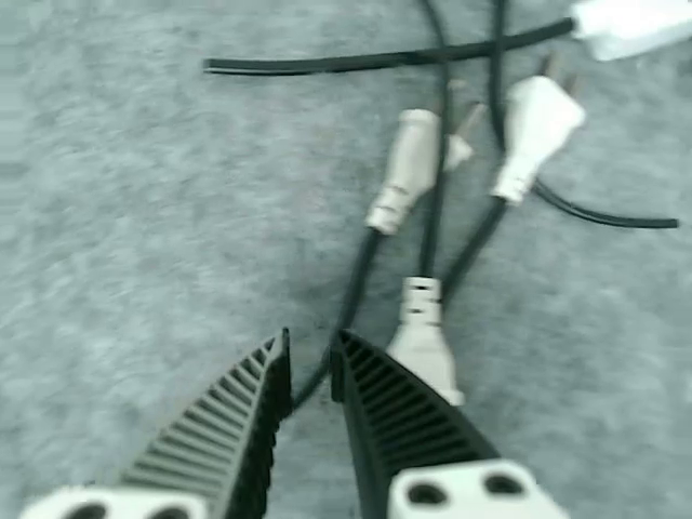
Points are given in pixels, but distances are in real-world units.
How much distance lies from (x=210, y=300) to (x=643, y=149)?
13.0cm

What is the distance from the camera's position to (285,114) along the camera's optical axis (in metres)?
0.141

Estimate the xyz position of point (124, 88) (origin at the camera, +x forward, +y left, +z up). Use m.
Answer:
(0.140, 0.060, 0.047)

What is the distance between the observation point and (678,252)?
0.465 ft

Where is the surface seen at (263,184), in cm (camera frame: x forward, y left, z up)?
(13.9, 2.0, 2.0)

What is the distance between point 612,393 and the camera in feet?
0.464

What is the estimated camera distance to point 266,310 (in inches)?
5.32

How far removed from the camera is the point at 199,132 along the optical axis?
0.140 meters

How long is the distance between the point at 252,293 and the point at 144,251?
1.24 inches

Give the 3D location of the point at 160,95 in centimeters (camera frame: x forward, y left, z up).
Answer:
(14.1, 5.0, 4.5)

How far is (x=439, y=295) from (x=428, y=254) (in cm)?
1.2

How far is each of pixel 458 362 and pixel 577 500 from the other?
0.051 m

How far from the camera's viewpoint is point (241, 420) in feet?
0.292

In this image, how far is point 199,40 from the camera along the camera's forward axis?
0.143m

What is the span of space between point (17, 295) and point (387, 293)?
0.099m

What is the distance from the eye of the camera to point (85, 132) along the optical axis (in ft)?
0.453

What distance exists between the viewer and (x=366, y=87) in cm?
14.3

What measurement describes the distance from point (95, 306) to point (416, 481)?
10.0cm
